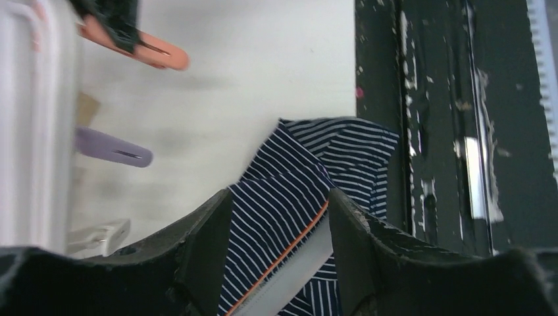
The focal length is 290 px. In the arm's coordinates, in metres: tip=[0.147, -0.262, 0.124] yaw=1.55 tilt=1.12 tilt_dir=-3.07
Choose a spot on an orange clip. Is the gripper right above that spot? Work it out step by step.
Orange clip: at (156, 52)
Going straight down, the gripper lands at: (302, 205)
Error right in the image ≈ -0.076 m
Error up in the image ≈ 0.089 m
Image right, in the arm's axes = (cos(yaw), sin(yaw)) = (cos(1.55), sin(1.55)) = (0.021, 1.000)
Image up, in the arm's axes = (-sin(yaw), cos(yaw)) = (-1.000, 0.021)
Move = error right × image right + error up × image up = -0.076 × (0.021, 1.000) + 0.089 × (-1.000, 0.021) = (-0.091, -0.074) m
New position = tip + move = (0.147, -0.262) + (-0.091, -0.074) = (0.056, -0.336) m
Length of the move = √((-0.091)² + (-0.074)²) = 0.117 m
Lined up (within 0.02 m)? 0.117 ≥ 0.02, so no
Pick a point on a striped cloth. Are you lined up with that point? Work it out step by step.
Striped cloth: at (322, 154)
Going straight down, the gripper lands at: (302, 205)
Error right in the image ≈ 0.019 m
Error up in the image ≈ 0.045 m
Image right, in the arm's axes = (cos(yaw), sin(yaw)) = (cos(1.55), sin(1.55)) = (0.021, 1.000)
Image up, in the arm's axes = (-sin(yaw), cos(yaw)) = (-1.000, 0.021)
Move = error right × image right + error up × image up = 0.019 × (0.021, 1.000) + 0.045 × (-1.000, 0.021) = (-0.045, 0.020) m
New position = tip + move = (0.147, -0.262) + (-0.045, 0.020) = (0.102, -0.242) m
Length of the move = √((-0.045)² + 0.020²) = 0.049 m
Lined up (within 0.02 m)? 0.049 ≥ 0.02, so no
